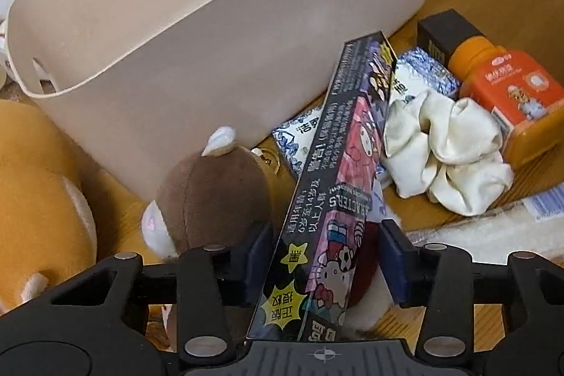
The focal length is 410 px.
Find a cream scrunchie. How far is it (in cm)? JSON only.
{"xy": [447, 151], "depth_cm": 19.5}
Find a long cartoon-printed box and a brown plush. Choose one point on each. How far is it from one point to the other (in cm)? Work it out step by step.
Long cartoon-printed box: at (343, 145), depth ~ 15.3 cm
Brown plush: at (212, 194), depth ~ 16.3 cm
Difference across the image ~ 5.8 cm
Depth difference = 16.3 - 15.3 = 1.0 cm
Total distance = sqrt(difference across the image**2 + depth difference**2) = sqrt(5.8**2 + 1.0**2) = 5.9 cm
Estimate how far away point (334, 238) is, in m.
0.13
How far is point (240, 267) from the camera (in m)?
0.10
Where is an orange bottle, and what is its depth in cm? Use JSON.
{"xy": [517, 96], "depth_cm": 20.8}
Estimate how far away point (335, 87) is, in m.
0.18
